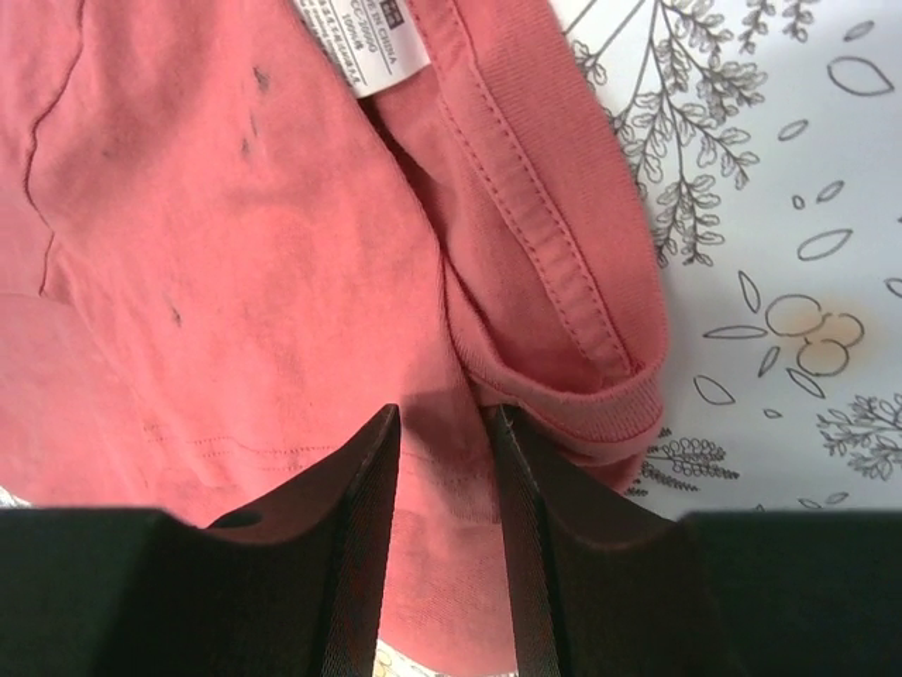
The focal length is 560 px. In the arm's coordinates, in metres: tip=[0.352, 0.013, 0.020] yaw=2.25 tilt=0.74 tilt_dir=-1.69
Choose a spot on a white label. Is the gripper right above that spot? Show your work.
White label: pixel (368, 35)
Where the gripper would land: (446, 415)
Error right in the picture ≈ -0.013 m
Error up in the picture ≈ 0.090 m
Picture right, in the arm's axes = (cos(yaw), sin(yaw)) = (cos(2.25), sin(2.25)) = (-0.628, 0.778)
Picture up, in the arm's axes = (-sin(yaw), cos(yaw)) = (-0.778, -0.628)
Move = error right · picture right + error up · picture up = -0.013 · (-0.628, 0.778) + 0.090 · (-0.778, -0.628) = (-0.062, -0.067) m
New position = tip + move = (0.352, 0.013) + (-0.062, -0.067) = (0.290, -0.054) m
Distance to move = √((-0.062)² + (-0.067)²) = 0.091 m
Lined up (within 0.02 m)? 0.091 ≥ 0.02, so no
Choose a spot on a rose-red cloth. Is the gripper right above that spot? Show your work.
Rose-red cloth: pixel (251, 257)
Where the gripper would land: (446, 415)
Error right in the picture ≈ -0.074 m
Error up in the picture ≈ 0.034 m
Picture right, in the arm's axes = (cos(yaw), sin(yaw)) = (cos(2.25), sin(2.25)) = (-0.628, 0.778)
Picture up, in the arm's axes = (-sin(yaw), cos(yaw)) = (-0.778, -0.628)
Move = error right · picture right + error up · picture up = -0.074 · (-0.628, 0.778) + 0.034 · (-0.778, -0.628) = (0.020, -0.079) m
New position = tip + move = (0.352, 0.013) + (0.020, -0.079) = (0.372, -0.066) m
Distance to move = √(0.020² + (-0.079)²) = 0.081 m
Lined up (within 0.02 m)? 0.081 ≥ 0.02, so no
